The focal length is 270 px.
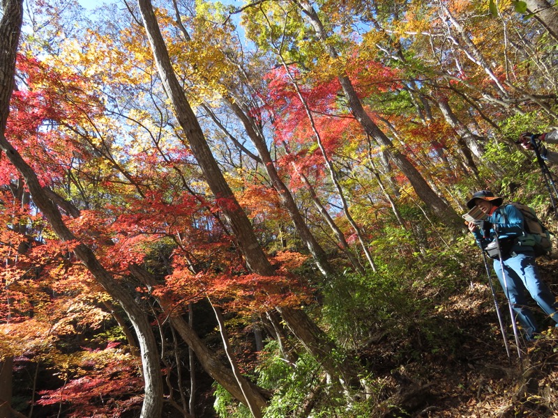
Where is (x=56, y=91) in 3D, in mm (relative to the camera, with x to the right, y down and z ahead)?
(-4880, -2582, 6023)

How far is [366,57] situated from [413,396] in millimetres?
6826

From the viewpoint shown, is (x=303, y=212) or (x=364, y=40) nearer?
(x=364, y=40)

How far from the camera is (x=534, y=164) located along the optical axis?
5.13 meters

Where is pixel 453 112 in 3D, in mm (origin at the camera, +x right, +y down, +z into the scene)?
(5777, -3207, 9102)

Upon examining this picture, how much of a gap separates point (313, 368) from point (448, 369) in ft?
5.53

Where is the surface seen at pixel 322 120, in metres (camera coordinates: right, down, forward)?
(1.39, -2.84, 8.76)

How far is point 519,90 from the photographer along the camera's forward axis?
2832 mm

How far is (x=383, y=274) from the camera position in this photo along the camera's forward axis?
4.79 m

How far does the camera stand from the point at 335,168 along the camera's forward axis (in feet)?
43.0

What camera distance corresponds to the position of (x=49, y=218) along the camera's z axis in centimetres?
367

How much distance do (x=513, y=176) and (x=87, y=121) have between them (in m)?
9.34

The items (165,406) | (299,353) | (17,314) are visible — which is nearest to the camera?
(299,353)

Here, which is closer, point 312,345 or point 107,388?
point 312,345

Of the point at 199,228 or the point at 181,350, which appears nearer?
the point at 199,228

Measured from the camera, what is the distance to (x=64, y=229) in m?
3.74

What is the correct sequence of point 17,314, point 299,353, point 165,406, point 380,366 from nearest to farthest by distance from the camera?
point 380,366
point 299,353
point 17,314
point 165,406

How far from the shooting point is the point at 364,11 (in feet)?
25.2

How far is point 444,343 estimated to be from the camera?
12.0 ft

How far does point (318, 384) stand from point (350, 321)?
977 mm

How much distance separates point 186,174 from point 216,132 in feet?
13.6

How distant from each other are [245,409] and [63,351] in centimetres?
837

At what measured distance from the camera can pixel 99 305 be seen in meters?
9.76
